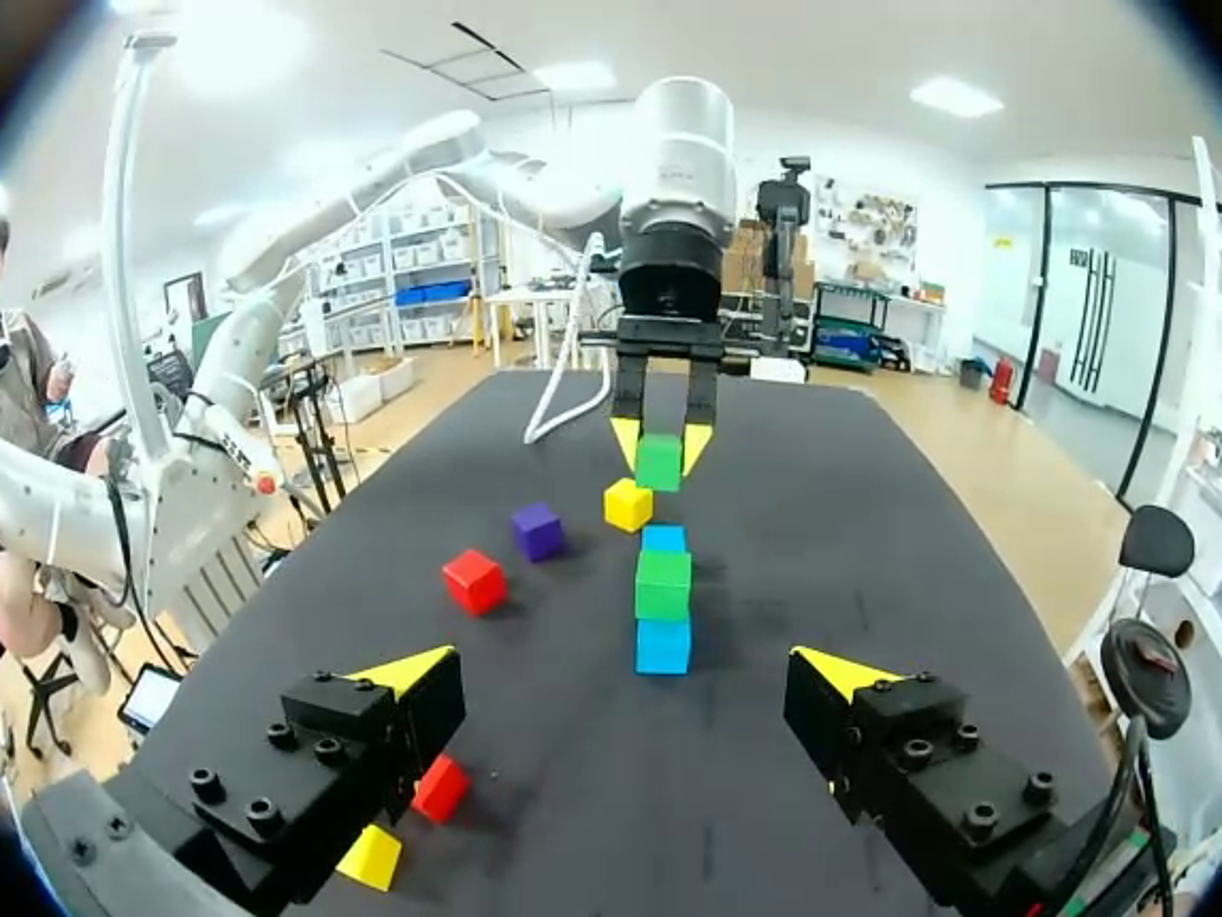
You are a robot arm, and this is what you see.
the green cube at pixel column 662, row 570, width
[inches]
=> 1.1 in
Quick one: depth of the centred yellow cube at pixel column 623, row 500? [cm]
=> 37.1 cm
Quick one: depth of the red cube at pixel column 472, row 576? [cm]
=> 28.3 cm
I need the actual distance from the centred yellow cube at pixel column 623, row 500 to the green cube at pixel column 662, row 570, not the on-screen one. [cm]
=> 13.0 cm
